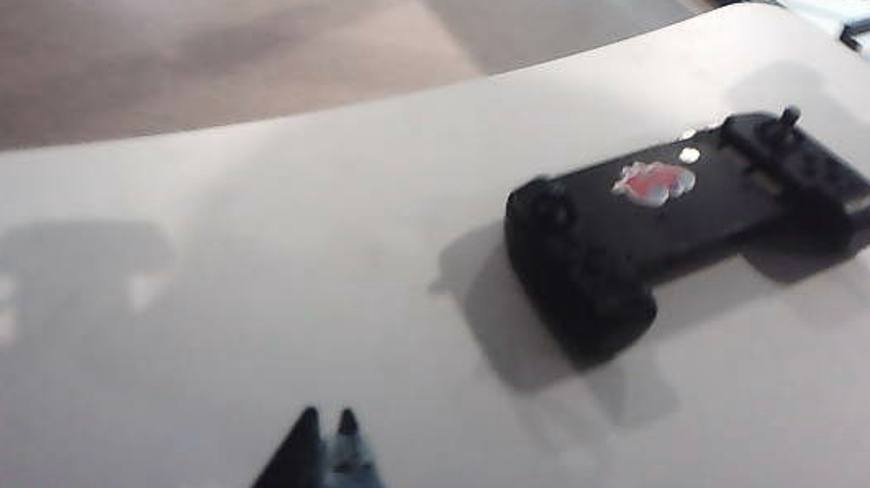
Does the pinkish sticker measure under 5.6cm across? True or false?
true

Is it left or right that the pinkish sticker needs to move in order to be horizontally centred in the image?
left

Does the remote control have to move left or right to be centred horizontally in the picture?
left

